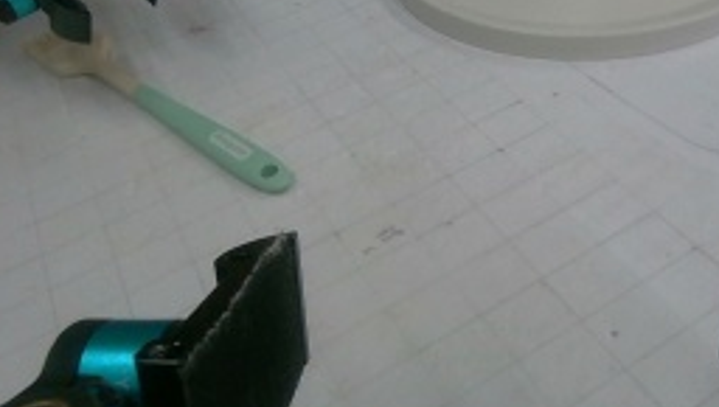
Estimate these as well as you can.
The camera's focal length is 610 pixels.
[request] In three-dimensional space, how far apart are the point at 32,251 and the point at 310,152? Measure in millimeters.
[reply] 110
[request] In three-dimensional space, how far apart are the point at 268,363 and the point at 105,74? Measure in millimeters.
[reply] 274
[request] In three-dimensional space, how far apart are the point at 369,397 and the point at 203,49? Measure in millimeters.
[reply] 220
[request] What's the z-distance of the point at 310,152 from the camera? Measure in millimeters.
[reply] 254
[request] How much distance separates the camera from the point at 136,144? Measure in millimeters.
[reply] 283
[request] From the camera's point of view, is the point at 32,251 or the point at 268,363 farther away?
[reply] point at 32,251
